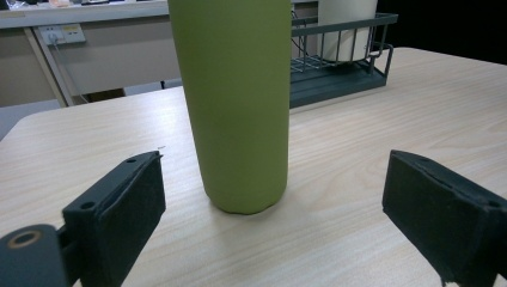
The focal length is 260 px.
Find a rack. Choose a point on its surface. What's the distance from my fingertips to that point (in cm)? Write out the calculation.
Where the fingertips would meet: pixel (275, 160), depth ≈ 11.4 cm
Rack: pixel (324, 80), depth ≈ 39.3 cm
Forward = object depth − fingertip depth = 39.3 − 11.4 = 27.9 cm
Right of the fingertips ≈ 9.8 cm
Down from the fingertips ≈ -10.3 cm
Straight-line distance = √(forward² + right² + down²) = √(27.9² + 9.8² + (-10.3)²) = 31.3 cm
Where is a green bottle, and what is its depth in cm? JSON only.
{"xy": [231, 32], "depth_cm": 13.1}
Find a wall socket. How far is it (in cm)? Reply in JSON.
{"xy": [59, 34], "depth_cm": 122.6}
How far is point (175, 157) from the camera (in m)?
0.275
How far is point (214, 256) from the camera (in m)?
0.171
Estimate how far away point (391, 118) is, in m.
0.324
